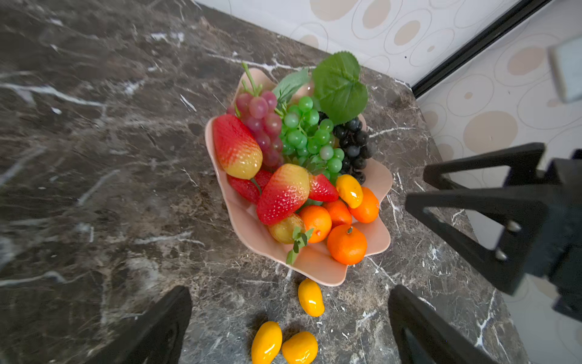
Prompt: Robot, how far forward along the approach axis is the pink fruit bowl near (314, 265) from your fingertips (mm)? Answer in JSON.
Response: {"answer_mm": 90}

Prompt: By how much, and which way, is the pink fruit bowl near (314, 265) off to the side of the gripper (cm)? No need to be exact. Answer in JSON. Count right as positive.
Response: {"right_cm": 3}

